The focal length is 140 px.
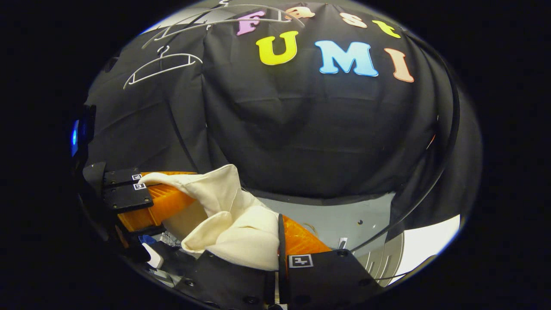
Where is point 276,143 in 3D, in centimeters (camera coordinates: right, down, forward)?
(0.0, -10.8, 88.4)

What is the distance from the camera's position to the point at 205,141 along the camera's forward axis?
3.196 ft

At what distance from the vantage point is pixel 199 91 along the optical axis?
0.83m

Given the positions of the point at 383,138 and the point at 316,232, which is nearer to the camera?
the point at 383,138

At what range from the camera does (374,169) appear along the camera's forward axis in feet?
2.63

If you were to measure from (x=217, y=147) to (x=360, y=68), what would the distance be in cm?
115.1

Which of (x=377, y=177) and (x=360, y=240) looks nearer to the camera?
(x=360, y=240)

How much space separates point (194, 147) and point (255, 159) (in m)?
0.51

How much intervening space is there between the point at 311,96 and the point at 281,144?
39.0cm

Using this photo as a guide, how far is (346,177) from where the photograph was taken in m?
0.89

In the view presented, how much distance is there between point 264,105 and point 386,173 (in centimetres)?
103.1

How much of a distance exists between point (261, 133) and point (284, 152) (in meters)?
0.21

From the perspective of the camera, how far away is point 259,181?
1113 millimetres

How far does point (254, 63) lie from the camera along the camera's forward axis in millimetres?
652

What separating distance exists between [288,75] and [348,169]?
2.519 ft

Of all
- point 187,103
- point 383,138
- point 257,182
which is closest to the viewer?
point 383,138

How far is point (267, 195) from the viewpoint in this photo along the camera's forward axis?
1.15m

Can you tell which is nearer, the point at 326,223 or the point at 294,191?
the point at 326,223

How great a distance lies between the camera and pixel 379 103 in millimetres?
538

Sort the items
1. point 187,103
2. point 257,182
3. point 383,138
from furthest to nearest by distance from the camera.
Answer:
1. point 257,182
2. point 187,103
3. point 383,138

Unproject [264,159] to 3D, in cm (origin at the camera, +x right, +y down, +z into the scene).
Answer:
(-8.7, 1.4, 98.2)

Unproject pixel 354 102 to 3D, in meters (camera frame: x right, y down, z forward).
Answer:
(0.415, -0.341, 0.595)

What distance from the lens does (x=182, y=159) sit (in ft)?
2.95
